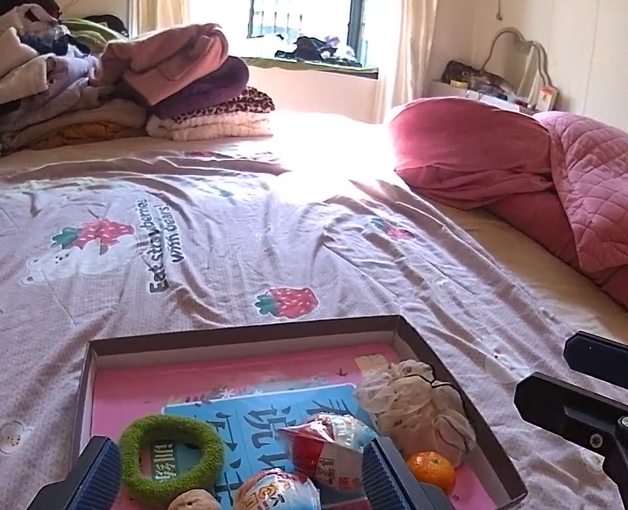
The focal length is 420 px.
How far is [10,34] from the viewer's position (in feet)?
2.741

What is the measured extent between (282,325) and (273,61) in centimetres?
271.7

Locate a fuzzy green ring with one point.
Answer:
[172,459]

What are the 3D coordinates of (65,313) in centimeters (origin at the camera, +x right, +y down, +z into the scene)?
(-25.7, 5.4, 38.0)

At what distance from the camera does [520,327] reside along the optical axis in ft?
1.619

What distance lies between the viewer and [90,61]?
1164 mm

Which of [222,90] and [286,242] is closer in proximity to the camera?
[286,242]

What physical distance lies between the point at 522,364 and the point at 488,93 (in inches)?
118.23

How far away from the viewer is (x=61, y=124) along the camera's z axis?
1.017 meters

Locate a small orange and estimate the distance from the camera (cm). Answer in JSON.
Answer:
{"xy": [433, 469], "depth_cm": 24.7}

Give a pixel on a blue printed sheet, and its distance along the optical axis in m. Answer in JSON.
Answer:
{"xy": [253, 421], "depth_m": 0.305}

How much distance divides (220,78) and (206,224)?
709mm

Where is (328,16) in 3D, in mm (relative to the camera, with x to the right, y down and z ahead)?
(205, -2080, 3238)

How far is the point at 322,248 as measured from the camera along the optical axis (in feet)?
1.928

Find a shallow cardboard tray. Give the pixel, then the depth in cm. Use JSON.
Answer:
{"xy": [498, 469], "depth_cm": 27.2}

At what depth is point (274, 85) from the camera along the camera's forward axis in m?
2.740

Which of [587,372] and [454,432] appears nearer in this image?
[587,372]

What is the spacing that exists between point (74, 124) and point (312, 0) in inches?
112.69

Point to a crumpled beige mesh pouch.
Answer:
(416, 408)

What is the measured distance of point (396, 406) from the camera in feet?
0.966

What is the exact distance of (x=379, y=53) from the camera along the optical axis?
9.598 ft

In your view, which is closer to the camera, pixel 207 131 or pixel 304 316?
pixel 304 316
